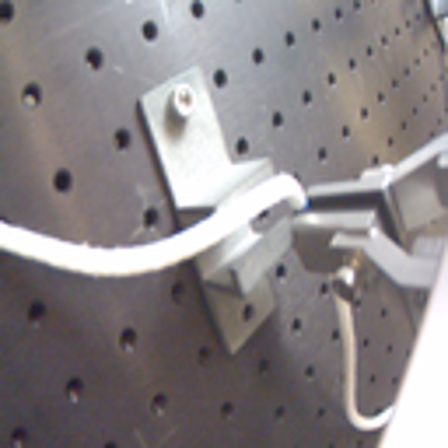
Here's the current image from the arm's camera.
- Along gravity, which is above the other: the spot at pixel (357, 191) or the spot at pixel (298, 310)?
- The spot at pixel (357, 191) is higher.
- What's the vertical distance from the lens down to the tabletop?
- It's 126 mm up.
